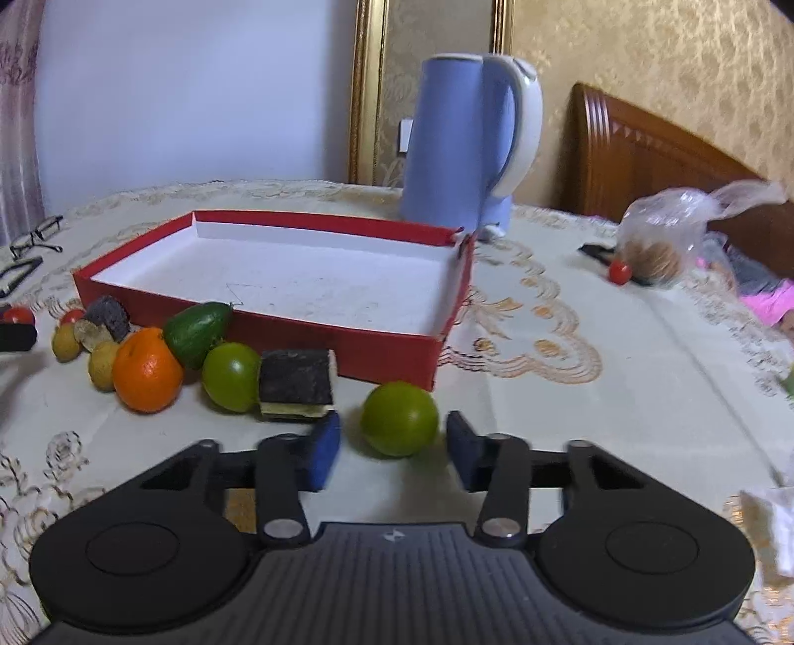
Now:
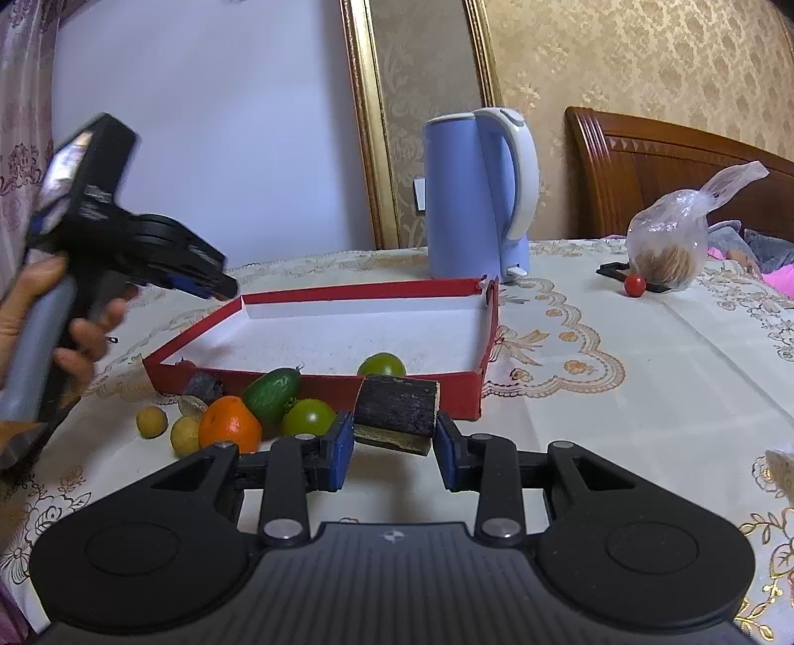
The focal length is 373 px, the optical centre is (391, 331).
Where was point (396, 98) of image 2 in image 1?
[400, 35]
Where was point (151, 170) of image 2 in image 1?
[131, 76]
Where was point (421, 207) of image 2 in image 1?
[402, 149]
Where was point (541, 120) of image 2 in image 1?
[546, 87]
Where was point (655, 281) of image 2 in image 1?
[640, 273]
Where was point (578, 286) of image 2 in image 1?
[558, 260]
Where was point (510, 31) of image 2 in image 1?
out of view
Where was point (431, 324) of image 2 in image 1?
[392, 270]
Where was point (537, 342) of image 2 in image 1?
[507, 311]
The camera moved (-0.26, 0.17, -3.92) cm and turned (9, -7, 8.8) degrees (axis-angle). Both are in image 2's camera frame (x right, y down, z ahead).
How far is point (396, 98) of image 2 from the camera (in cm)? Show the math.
In image 1: (400, 35)
Lens distortion: too large to triangulate
Estimated depth ≈ 86.8 cm
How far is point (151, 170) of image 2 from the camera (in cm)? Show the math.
In image 1: (131, 76)
Lens distortion: too large to triangulate
Estimated depth ≈ 97.3 cm
